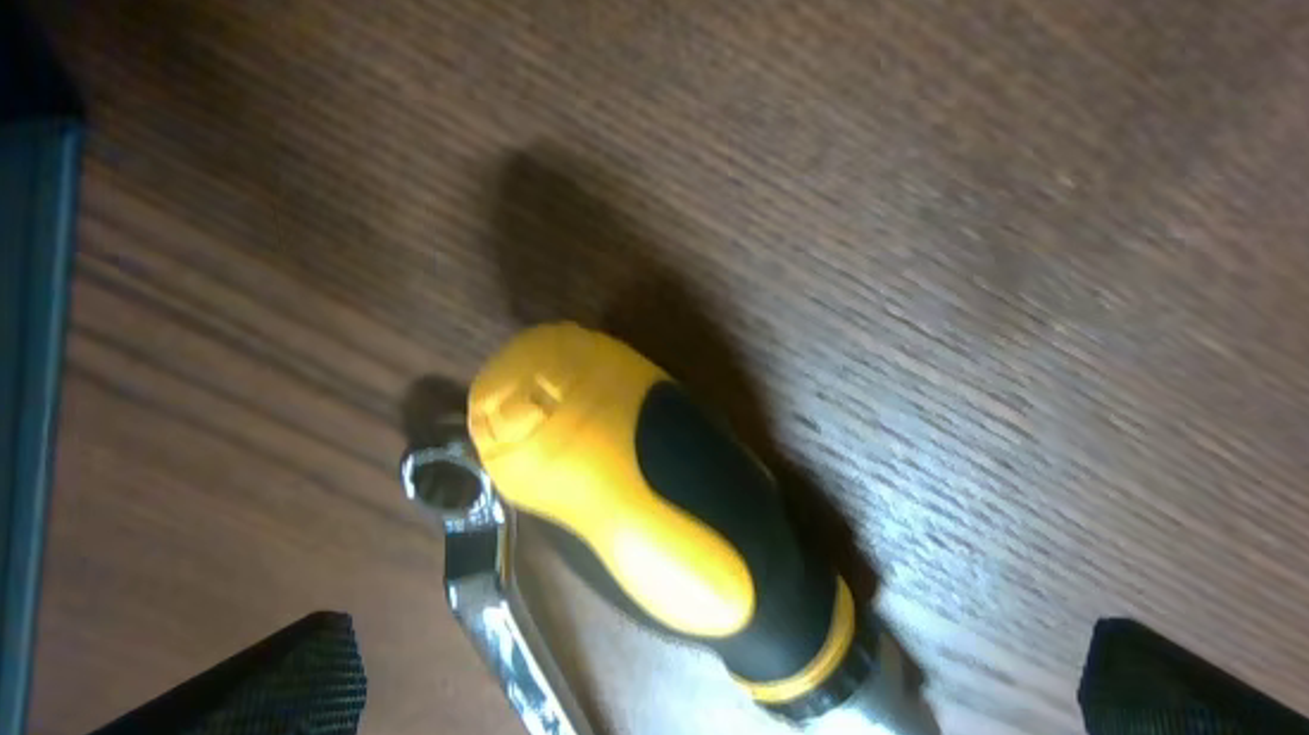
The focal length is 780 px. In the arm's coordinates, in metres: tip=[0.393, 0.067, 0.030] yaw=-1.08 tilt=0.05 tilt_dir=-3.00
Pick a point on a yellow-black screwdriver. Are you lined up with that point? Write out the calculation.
Yellow-black screwdriver: pixel (610, 457)
Going straight down, the gripper lands at: (722, 600)
Error right in the picture ≈ -0.013 m
Error up in the picture ≈ 0.022 m
Picture right, in the arm's axes = (cos(yaw), sin(yaw)) = (cos(-1.08), sin(-1.08)) = (0.471, -0.882)
Picture up, in the arm's axes = (-sin(yaw), cos(yaw)) = (0.882, 0.471)
Move = error right × picture right + error up × picture up = -0.013 × (0.471, -0.882) + 0.022 × (0.882, 0.471) = (0.013, 0.022) m
Goal = tip + move = (0.393, 0.067) + (0.013, 0.022) = (0.406, 0.089) m
Distance to move = √(0.013² + 0.022²) = 0.026 m
Lined up (within 0.02 m)? 0.026 ≥ 0.02, so no
